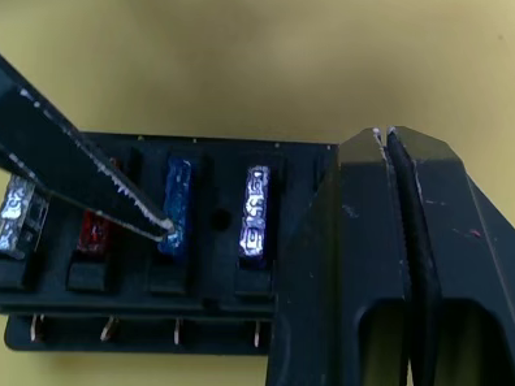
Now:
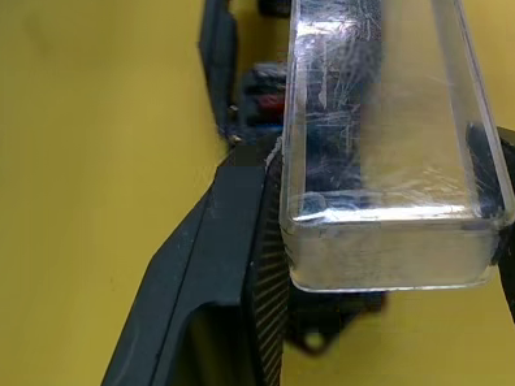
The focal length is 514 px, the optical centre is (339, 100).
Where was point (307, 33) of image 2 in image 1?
moved
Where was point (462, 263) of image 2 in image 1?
moved
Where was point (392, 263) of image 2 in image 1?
moved
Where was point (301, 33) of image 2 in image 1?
moved
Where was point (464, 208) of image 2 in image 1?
moved
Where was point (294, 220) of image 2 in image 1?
moved
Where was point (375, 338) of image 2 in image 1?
out of view
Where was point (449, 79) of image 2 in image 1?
moved
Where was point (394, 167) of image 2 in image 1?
moved
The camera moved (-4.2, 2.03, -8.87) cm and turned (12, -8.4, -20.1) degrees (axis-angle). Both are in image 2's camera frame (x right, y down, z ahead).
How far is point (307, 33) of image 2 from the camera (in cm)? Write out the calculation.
Same point in image 1: it moved, so can't triangulate
Depth by eye ≈ 10.3 cm
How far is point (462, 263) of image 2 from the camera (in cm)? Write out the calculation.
Same point in image 1: it moved, so can't triangulate
Depth by eye ≈ 8.1 cm
